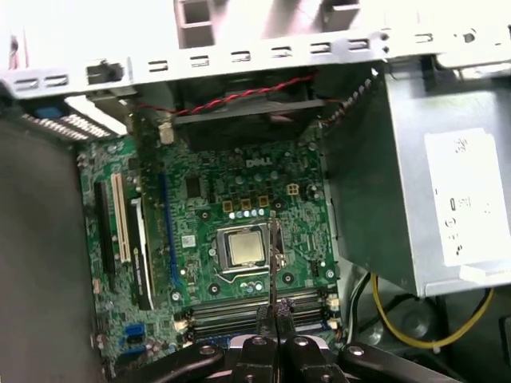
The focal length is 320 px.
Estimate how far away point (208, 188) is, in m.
0.32
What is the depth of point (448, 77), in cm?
17.8
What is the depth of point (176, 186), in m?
0.32
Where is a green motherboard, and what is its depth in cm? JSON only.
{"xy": [201, 205], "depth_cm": 32.3}
